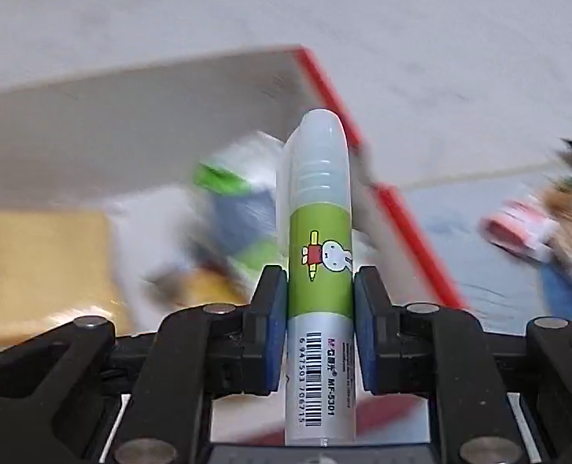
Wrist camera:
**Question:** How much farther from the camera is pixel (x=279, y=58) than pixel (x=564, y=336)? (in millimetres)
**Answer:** 259 mm

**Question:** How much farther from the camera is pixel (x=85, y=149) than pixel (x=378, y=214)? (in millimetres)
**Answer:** 57 mm

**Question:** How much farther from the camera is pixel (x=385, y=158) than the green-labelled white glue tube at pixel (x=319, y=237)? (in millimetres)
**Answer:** 298 mm

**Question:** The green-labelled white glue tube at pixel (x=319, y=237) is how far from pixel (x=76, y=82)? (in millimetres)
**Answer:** 223 mm

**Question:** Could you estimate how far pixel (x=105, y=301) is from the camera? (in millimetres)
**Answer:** 300 mm

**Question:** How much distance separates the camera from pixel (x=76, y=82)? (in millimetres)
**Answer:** 316 mm

